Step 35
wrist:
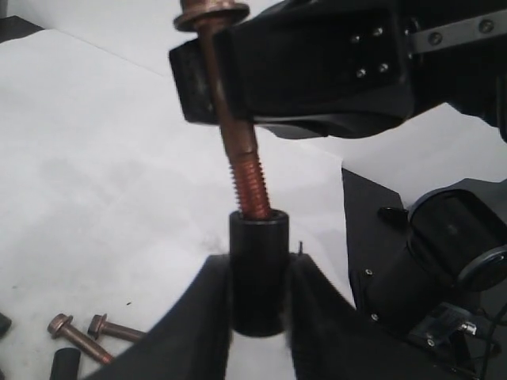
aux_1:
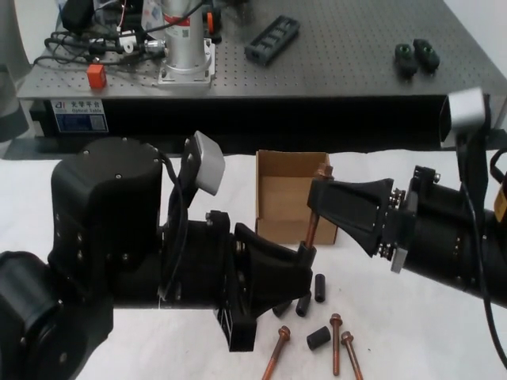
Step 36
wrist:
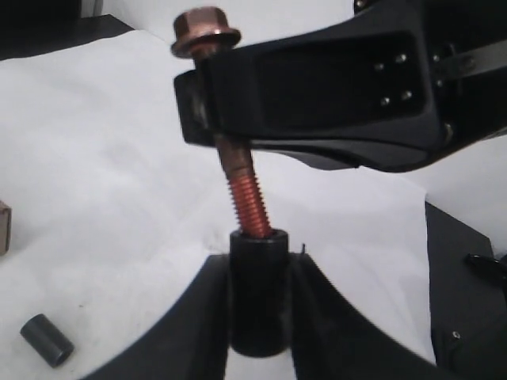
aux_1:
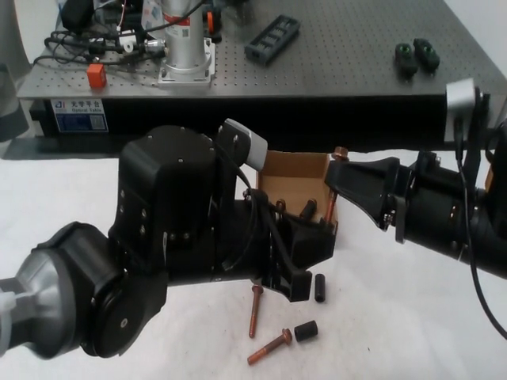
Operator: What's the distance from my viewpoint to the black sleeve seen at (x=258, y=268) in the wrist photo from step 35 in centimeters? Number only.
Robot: 10.6
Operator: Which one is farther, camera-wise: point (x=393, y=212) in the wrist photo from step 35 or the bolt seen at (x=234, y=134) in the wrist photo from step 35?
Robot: point (x=393, y=212) in the wrist photo from step 35
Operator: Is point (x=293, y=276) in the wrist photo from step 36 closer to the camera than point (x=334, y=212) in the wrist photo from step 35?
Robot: yes
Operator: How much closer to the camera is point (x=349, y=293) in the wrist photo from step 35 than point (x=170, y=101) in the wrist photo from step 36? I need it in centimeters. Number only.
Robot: 14.3
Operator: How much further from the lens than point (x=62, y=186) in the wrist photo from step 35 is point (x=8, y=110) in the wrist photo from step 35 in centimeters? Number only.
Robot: 6.5
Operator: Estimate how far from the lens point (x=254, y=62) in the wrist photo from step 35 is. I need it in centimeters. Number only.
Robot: 11.0
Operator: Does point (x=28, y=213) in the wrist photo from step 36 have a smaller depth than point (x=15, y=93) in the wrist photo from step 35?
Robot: yes
